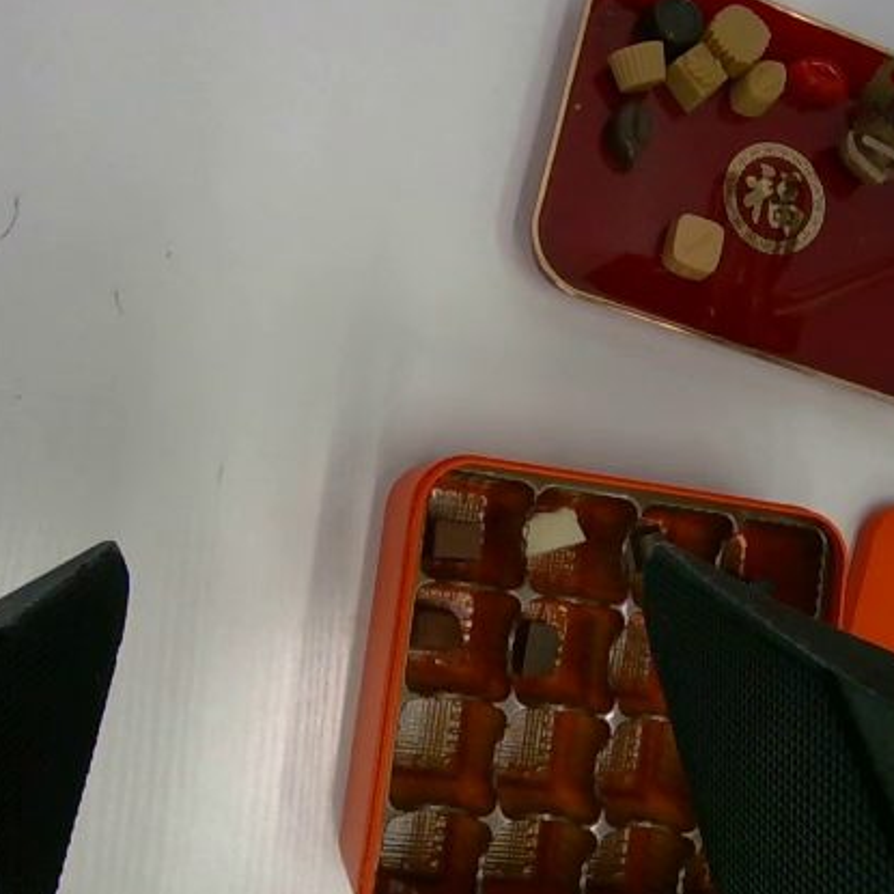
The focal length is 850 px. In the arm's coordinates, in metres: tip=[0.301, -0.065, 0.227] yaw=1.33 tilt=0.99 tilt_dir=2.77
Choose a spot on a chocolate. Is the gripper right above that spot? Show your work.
Chocolate: pixel (696, 80)
Spot straight below the gripper: (292, 559)
Offset right in the image ~ 0.185 m
Offset up in the image ~ 0.221 m
Image right, in the arm's axes = (cos(yaw), sin(yaw)) = (cos(1.33), sin(1.33)) = (0.238, 0.971)
Image up, in the arm's axes = (-sin(yaw), cos(yaw)) = (-0.971, 0.238)
Move = offset right * image right + offset up * image up = 0.185 * (0.238, 0.971) + 0.221 * (-0.971, 0.238) = (-0.171, 0.232) m
Goal = tip + move = (0.301, -0.065) + (-0.171, 0.232) = (0.130, 0.167) m
Distance to move = sqrt((-0.171)**2 + 0.232**2) = 0.288 m
Lined up (within 0.02 m)? 0.288 >= 0.02, so no
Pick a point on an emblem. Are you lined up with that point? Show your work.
Emblem: pixel (772, 199)
Spot straight below the gripper: (292, 559)
Offset right in the image ~ 0.229 m
Offset up in the image ~ 0.173 m
Image right, in the arm's axes = (cos(yaw), sin(yaw)) = (cos(1.33), sin(1.33)) = (0.238, 0.971)
Image up, in the arm's axes = (-sin(yaw), cos(yaw)) = (-0.971, 0.238)
Move = offset right * image right + offset up * image up = 0.229 * (0.238, 0.971) + 0.173 * (-0.971, 0.238) = (-0.113, 0.264) m
Goal = tip + move = (0.301, -0.065) + (-0.113, 0.264) = (0.188, 0.199) m
Distance to move = sqrt((-0.113)**2 + 0.264**2) = 0.287 m
Lined up (within 0.02 m)? 0.287 >= 0.02, so no
